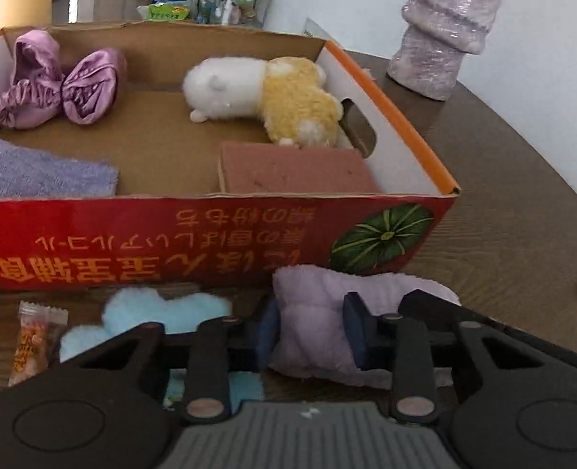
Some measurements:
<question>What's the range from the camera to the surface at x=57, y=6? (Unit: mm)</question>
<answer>2410 millimeters.</answer>
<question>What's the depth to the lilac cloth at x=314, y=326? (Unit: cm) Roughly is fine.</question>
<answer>14 centimeters.</answer>
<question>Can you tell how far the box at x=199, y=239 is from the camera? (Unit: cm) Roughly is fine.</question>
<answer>15 centimeters.</answer>
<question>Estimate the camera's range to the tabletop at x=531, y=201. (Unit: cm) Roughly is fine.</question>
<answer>35 centimeters.</answer>
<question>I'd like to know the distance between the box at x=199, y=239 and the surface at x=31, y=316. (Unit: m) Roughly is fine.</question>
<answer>0.09 meters.</answer>
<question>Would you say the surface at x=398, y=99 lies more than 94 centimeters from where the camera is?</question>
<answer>No.</answer>
